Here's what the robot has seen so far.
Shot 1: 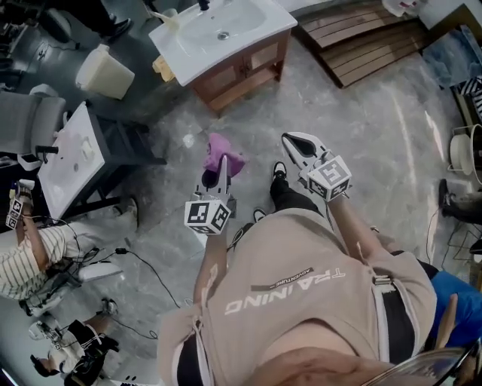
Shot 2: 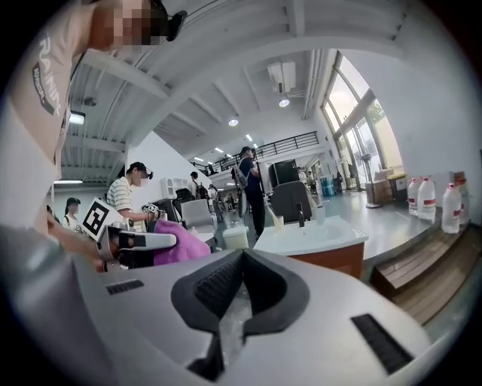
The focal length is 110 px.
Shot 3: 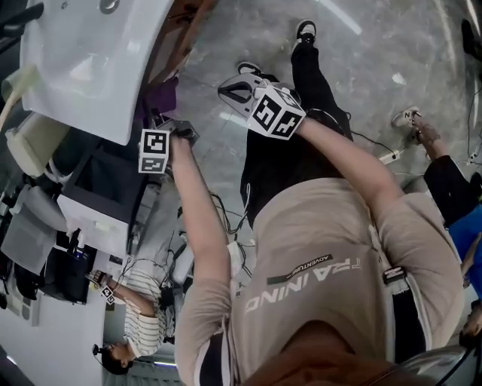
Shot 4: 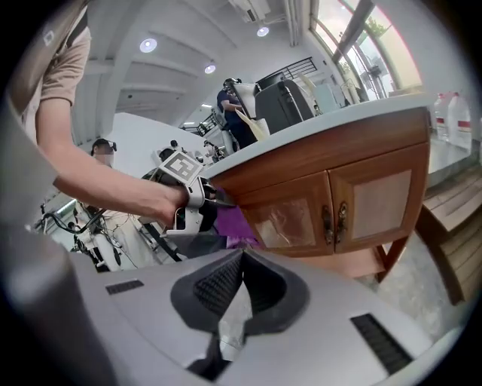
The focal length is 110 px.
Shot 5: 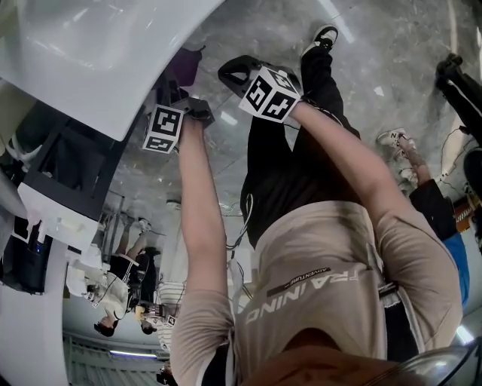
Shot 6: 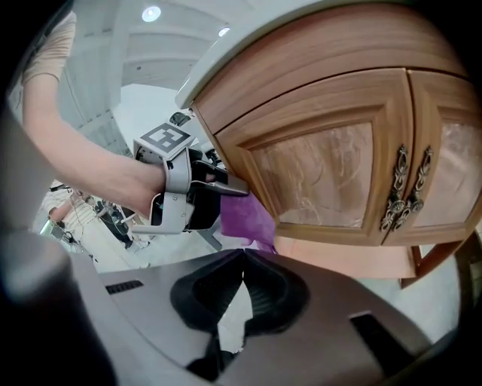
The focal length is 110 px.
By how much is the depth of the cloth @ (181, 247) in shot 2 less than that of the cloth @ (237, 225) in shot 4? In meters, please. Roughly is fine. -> 0.1 meters
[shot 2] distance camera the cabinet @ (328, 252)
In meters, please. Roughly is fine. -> 0.4 meters
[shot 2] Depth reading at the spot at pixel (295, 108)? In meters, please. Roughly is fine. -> 5.5 meters
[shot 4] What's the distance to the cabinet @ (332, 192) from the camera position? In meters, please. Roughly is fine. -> 0.2 meters
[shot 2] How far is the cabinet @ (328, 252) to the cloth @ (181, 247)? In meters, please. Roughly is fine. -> 0.6 meters
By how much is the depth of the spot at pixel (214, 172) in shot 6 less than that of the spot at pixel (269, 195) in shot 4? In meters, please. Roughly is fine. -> 0.1 meters
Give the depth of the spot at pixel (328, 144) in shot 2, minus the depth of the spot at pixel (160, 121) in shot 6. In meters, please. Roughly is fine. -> 2.0 meters
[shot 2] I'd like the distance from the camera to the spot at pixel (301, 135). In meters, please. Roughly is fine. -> 5.7 meters
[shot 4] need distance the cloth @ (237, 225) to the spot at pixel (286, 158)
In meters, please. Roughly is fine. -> 0.2 meters
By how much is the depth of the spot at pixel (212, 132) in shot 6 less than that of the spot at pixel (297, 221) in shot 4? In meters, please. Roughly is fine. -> 0.1 meters
